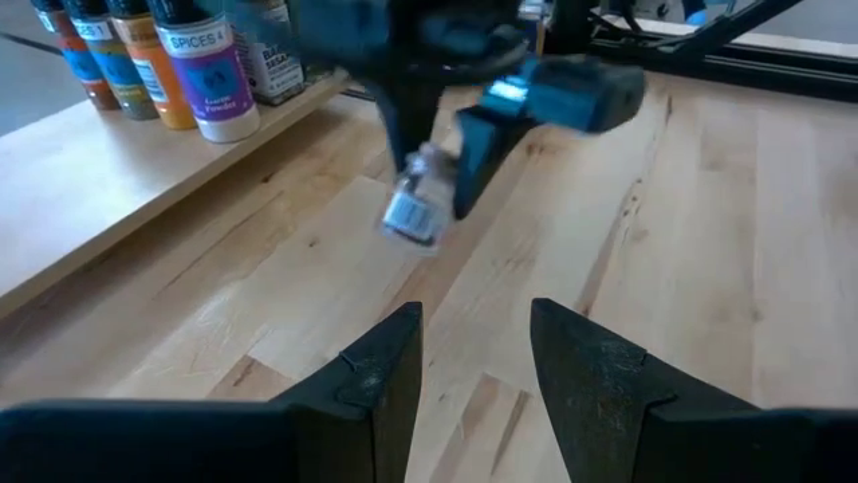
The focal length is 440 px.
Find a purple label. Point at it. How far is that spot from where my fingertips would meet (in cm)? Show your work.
Where the fingertips would meet: pixel (472, 321), depth ~ 11.0 cm
Purple label: pixel (212, 79), depth ~ 30.8 cm
Forward = object depth - fingertip depth = 30.8 - 11.0 = 19.8 cm
Right of the fingertips ~ -16.7 cm
Down from the fingertips ~ -13.7 cm
Distance = sqrt(forward**2 + right**2 + down**2) = sqrt(19.8**2 + (-16.7)**2 + (-13.7)**2) = 29.3 cm
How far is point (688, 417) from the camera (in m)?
0.052
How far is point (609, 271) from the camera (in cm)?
29.8
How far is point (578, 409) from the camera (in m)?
0.078
